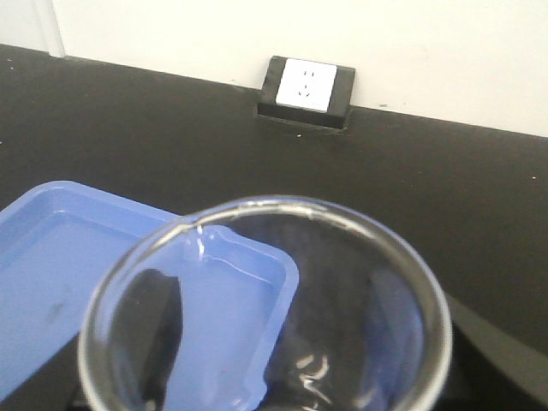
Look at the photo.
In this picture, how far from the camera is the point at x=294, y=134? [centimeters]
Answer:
Approximately 67.4 cm.
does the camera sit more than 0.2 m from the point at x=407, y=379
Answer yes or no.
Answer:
No.
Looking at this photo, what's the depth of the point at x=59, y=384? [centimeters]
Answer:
Approximately 7.6 cm.
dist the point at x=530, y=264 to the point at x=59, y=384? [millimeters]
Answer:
Approximately 530 mm.
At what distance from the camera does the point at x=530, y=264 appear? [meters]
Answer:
Approximately 0.487 m.
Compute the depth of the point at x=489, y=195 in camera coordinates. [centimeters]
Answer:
Approximately 58.1 cm.
